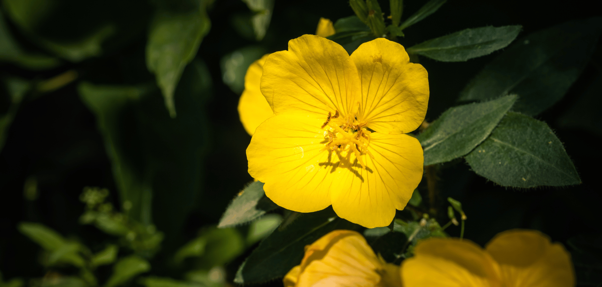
Give me the range from the camera to the large yellow flower near <340, 129>. In m, please.
Roughly 0.136 m.
Tell me the distance from the viewpoint to the point at <318, 46>. In m, please.
Roughly 0.123 m.
Say which is nearer to the lens: the hairy leaf near <522, 156> or the point at <572, 52>.
The hairy leaf near <522, 156>.
For this image, determine the depth of the point at <335, 113>. In m, please.
Roughly 0.140 m.
How far back from the lens is the point at <377, 49>? In m, please.
Roughly 0.118 m.
